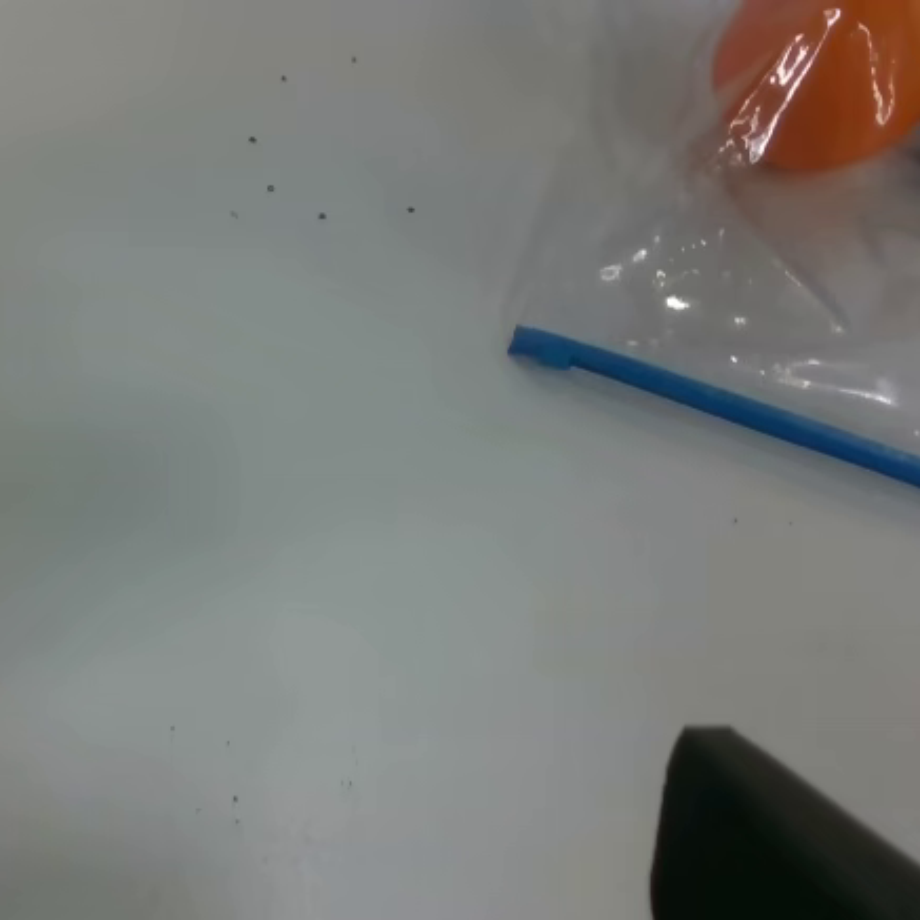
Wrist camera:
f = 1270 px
Point the gripper at the orange at (832, 87): going by the camera picture, up or down? Answer: up
How far ahead along the tool axis is the orange at (832, 87) from the TCP? Answer: approx. 0.396 m
Is the target, the bag at (735, 293), left or right of where the fingers are? Answer: right
How far in front of the end effector tip, along its axis, is the bag at (735, 293)? Answer: approx. 0.359 m
